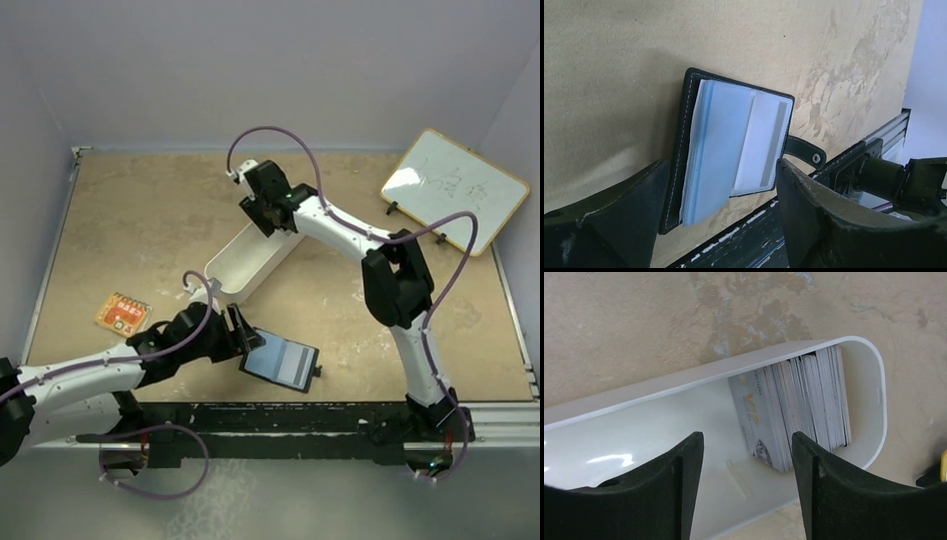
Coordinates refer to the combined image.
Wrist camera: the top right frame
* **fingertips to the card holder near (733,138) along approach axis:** 1.7in
